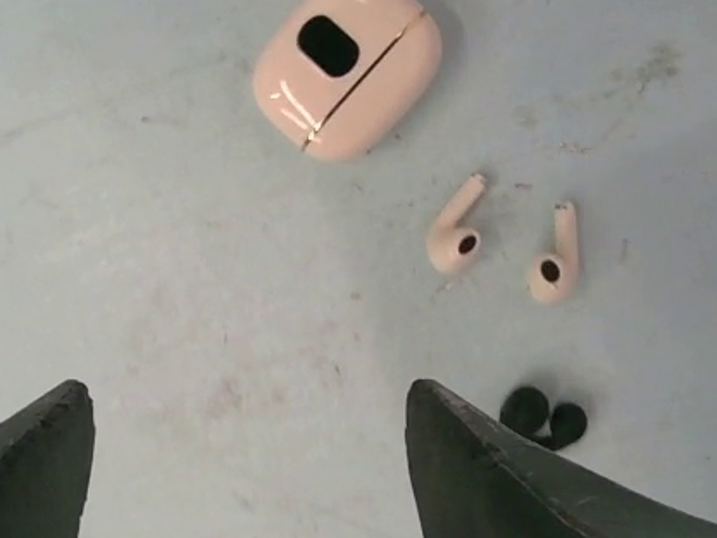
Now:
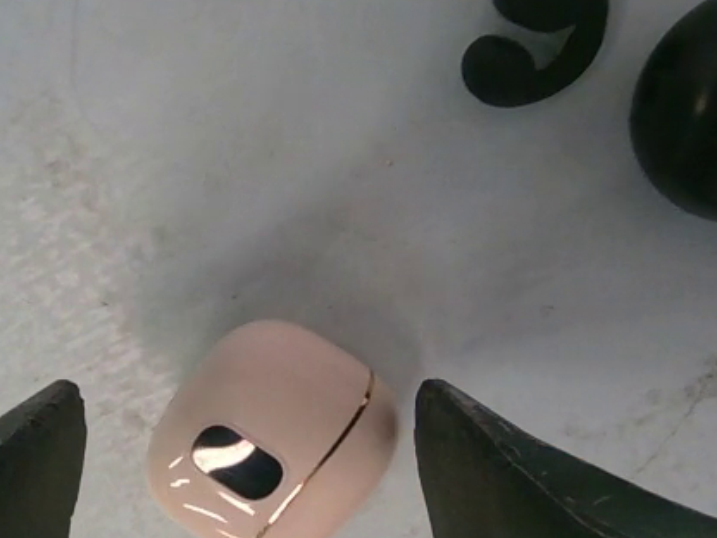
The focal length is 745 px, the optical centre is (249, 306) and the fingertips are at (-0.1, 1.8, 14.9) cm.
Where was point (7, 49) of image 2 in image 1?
out of view
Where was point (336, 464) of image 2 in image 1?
[394, 60]
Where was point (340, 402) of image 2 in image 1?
[400, 20]
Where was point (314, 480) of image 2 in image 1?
[378, 69]
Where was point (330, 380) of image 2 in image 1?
[394, 9]
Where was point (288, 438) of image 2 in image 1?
[364, 32]
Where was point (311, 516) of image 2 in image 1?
[370, 106]
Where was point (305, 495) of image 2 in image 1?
[370, 81]
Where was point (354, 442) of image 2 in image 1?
[408, 46]
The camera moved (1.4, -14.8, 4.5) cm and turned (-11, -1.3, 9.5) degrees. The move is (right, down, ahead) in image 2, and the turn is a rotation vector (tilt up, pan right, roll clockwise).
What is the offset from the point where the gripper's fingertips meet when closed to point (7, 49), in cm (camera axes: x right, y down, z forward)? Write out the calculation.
Same point in image 1: out of view, so can't triangulate
Depth ≈ 14.6 cm
Right of the camera = (x - centre x) * depth / focal length = (7 - 249) * 14.6 / 745 = -4.7 cm
Down from the camera = (y - centre y) * depth / focal length = (49 - 306) * 14.6 / 745 = -5.0 cm
From the fingertips = (right, down, depth) - fingertips = (-4.7, -5.0, 14.6) - (-0.1, 1.8, 14.9) = (-4.6, -6.8, -0.3) cm
Between the fingers? no
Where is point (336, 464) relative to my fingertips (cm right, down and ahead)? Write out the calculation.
Same point in image 1: (394, 60)
Lens distortion: small
With the camera's turn undone = (394, 60) rotated by (11, 1.3, -9.5) degrees = (366, -138)
Disparity in y = -138 - 464 = -602 px
Pixels from centre = -138 - 306 = -444 px
Depth = (focal length * move down - pixels from centre * move ahead) / disparity = (745 * (-14.8) - (-444) * 4.5) / (-602) = (-11026 - (-1998)) / (-602) = -9028 / (-602) = 15.0 cm
Right of the camera = (x - centre x) * depth / focal length = (336 - 249) * 15.0 / 745 = 1.8 cm
Down from the camera = (y - centre y) * depth / focal length = (464 - 306) * 15.0 / 745 = 3.2 cm
From the fingertips = (right, down, depth) - fingertips = (1.8, 3.2, 15.0) - (-0.1, 1.8, 14.9) = (1.9, 1.4, 0.1) cm
Between the fingers? yes
